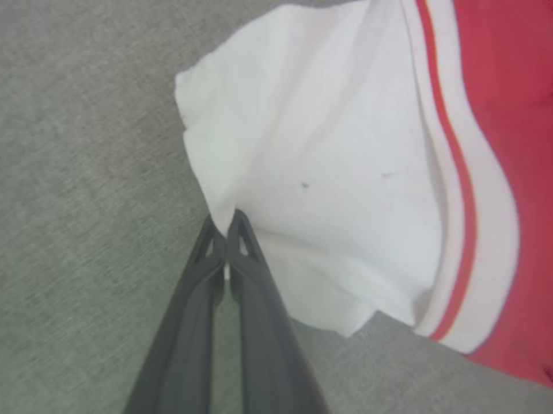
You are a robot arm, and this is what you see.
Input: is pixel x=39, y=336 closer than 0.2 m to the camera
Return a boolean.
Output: true
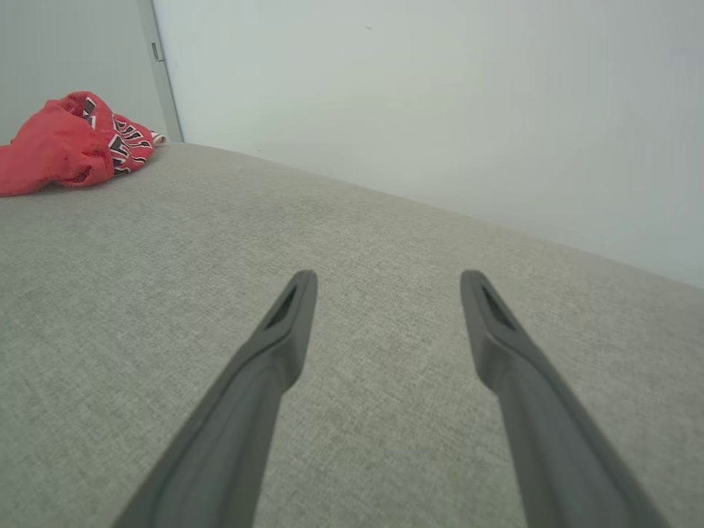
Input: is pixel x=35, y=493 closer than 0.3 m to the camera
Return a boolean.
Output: true
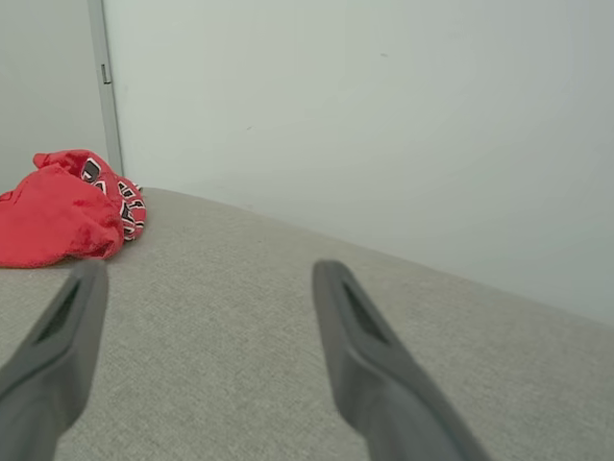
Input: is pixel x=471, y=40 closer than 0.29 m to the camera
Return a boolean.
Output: false
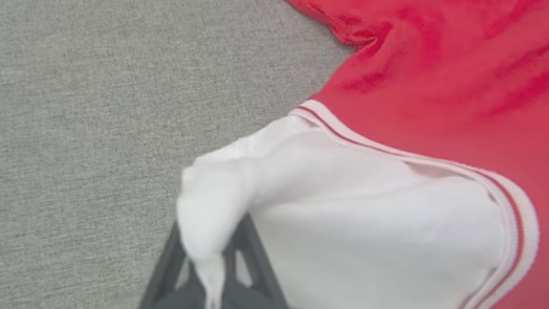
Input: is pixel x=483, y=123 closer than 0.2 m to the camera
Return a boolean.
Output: false
